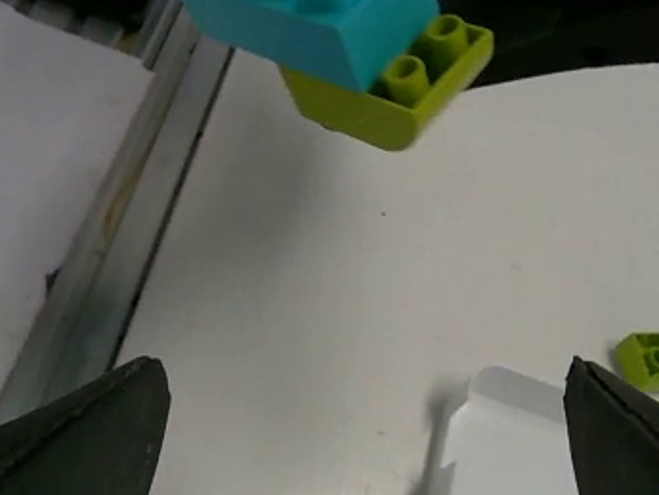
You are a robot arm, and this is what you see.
The extra depth of point column 342, row 236 over point column 304, row 111 is 22.5 cm.
Point column 333, row 220 sits 44.0 cm from the camera.
The photo places point column 386, row 54 at a depth of 18.1 cm.
Point column 591, row 478 has a depth from the camera of 12.7 cm.
